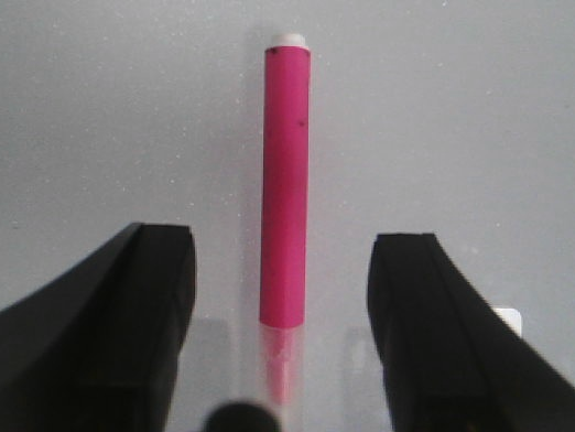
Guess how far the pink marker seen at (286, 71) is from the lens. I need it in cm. I'd estimate 17.7 centimetres.
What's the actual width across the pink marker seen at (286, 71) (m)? Around 0.014 metres across.
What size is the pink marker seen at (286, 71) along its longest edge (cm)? Around 10.0 centimetres, longest side.
